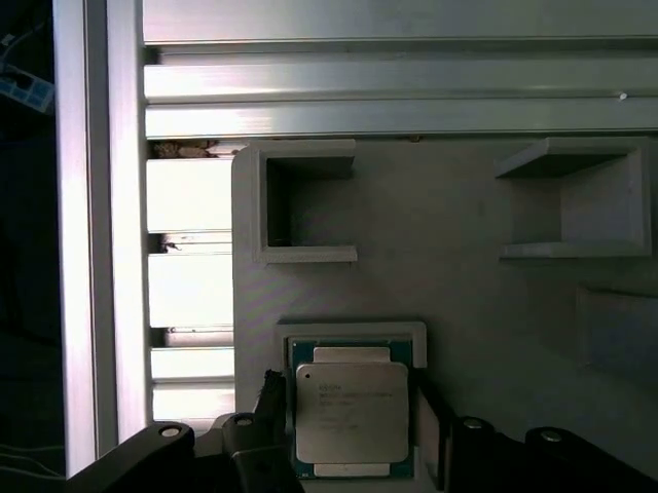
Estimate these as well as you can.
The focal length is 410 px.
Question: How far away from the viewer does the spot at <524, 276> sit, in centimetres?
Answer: Estimated at 16.5 cm.

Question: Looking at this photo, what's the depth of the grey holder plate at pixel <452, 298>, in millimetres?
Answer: Maybe 165 mm.

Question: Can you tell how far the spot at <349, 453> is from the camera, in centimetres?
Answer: About 15.0 cm.

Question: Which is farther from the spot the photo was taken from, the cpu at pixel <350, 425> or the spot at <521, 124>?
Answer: The spot at <521, 124>, by depth.

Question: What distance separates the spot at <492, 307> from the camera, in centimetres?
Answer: It's roughly 16.5 cm from the lens.

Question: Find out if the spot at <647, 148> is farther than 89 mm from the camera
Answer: Yes

